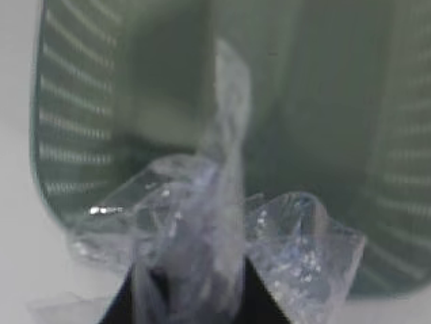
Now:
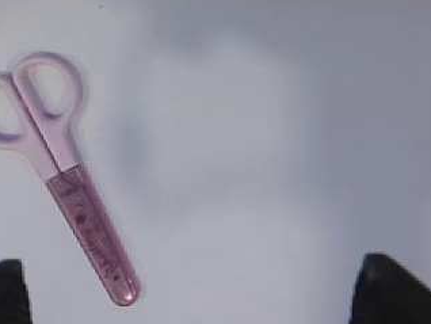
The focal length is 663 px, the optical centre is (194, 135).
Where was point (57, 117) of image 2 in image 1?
out of view
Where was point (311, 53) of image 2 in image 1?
out of view
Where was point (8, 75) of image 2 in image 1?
out of view
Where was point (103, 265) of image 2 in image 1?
out of view
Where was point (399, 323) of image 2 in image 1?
on the gripper
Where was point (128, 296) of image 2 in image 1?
out of view
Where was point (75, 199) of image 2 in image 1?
out of view
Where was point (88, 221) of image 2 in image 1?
out of view
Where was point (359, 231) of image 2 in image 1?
out of view
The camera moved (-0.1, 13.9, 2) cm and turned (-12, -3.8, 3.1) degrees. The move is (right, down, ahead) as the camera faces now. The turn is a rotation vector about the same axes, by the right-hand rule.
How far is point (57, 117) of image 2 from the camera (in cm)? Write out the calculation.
Same point in image 1: out of view, so can't triangulate
Depth ≈ 30.8 cm
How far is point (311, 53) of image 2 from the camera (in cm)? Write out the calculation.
Same point in image 1: out of view, so can't triangulate
Depth ≈ 29.3 cm
